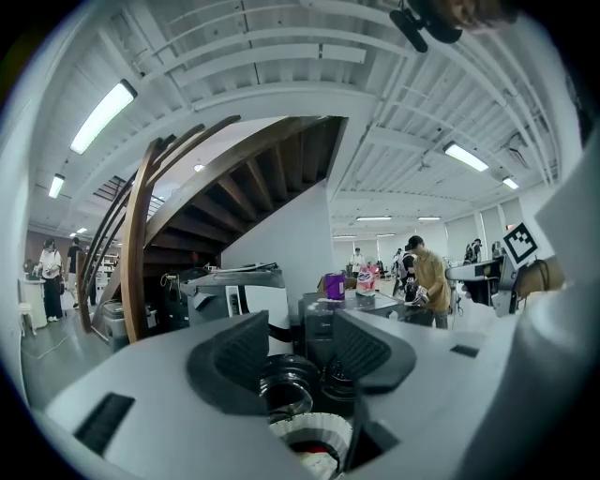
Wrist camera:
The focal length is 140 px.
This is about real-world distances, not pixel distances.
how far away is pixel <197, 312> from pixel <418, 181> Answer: 390.2 cm
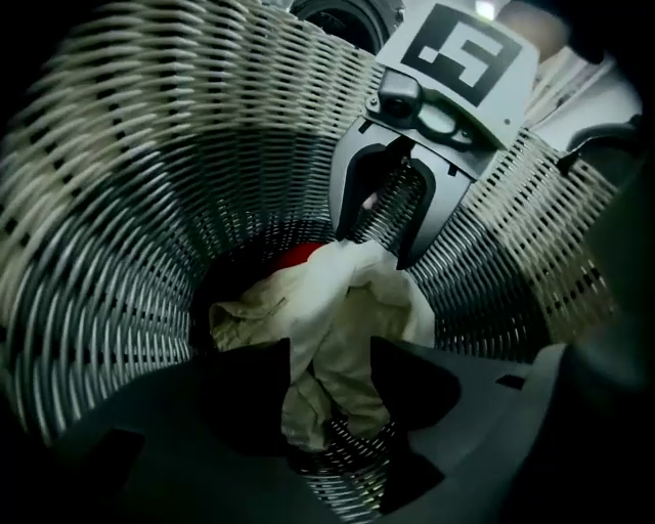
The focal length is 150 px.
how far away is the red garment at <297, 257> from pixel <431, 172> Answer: 23.7 cm
